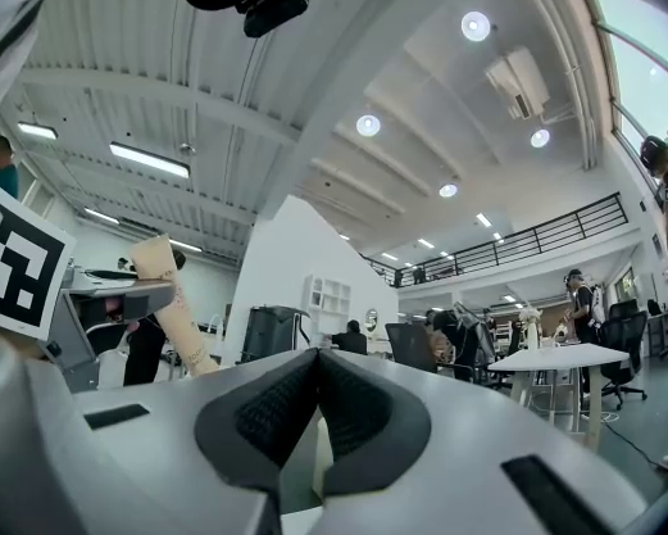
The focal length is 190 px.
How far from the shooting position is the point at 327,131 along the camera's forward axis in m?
1.418

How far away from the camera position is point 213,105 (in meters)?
1.221

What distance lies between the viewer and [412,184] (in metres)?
6.225

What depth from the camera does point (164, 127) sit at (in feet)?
4.801

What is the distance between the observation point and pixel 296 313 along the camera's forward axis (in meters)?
2.350

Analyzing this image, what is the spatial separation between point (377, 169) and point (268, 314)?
570.2 centimetres

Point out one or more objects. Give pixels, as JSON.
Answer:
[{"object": "toothbrush", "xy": [177, 311]}]

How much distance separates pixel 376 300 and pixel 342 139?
4499mm

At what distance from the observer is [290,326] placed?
2.245 meters

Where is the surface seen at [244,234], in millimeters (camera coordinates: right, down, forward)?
(-2015, -742, 4062)

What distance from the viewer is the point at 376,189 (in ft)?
21.979

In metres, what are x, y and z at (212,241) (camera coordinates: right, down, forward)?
(-2.979, -0.611, 4.227)

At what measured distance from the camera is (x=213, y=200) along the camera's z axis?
2.874 metres

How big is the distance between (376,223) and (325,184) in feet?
10.356

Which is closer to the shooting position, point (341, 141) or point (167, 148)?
point (167, 148)

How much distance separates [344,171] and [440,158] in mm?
3070

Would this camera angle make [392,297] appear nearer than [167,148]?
No

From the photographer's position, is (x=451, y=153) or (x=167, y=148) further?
(x=451, y=153)
